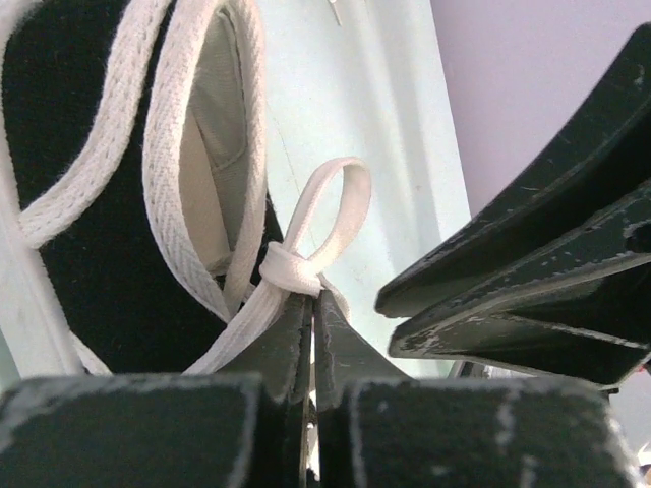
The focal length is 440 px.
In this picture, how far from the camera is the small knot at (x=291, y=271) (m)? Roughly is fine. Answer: approx. 0.12 m
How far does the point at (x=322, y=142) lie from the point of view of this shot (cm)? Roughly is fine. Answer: approx. 30 cm
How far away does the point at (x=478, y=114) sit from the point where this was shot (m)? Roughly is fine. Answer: approx. 0.67 m
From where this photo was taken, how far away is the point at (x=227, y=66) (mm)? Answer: approx. 115 mm
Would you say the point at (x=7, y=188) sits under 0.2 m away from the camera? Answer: yes
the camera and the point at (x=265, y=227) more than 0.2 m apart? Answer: no
